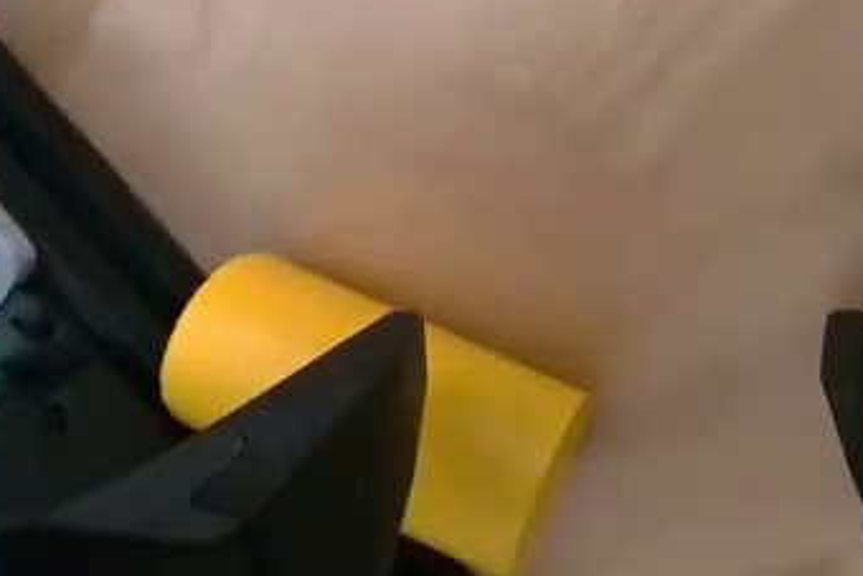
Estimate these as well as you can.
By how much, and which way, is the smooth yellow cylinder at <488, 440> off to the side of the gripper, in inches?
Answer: 0.7 in to the left.
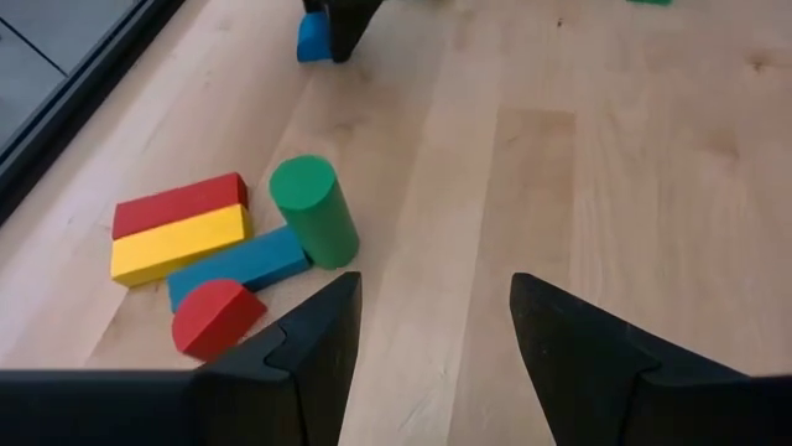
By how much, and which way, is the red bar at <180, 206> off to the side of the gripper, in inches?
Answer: 5.5 in to the left.
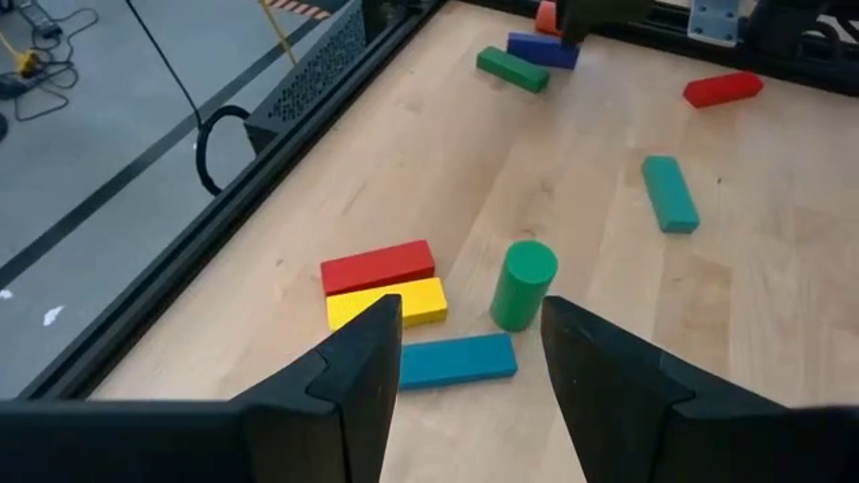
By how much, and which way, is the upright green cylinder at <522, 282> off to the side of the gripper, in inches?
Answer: 1.5 in to the right.
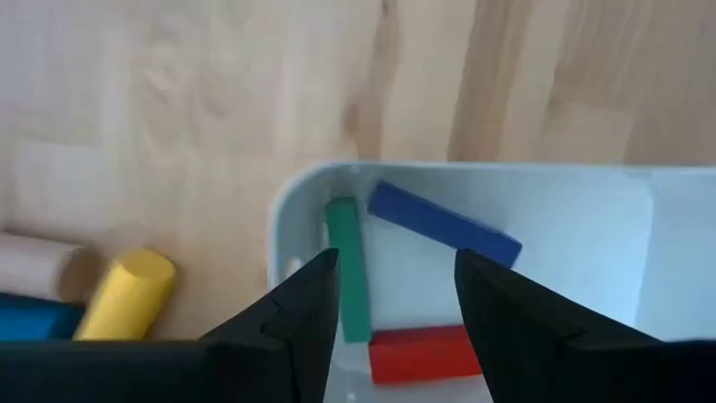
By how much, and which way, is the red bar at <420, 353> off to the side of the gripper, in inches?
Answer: 0.9 in to the right.
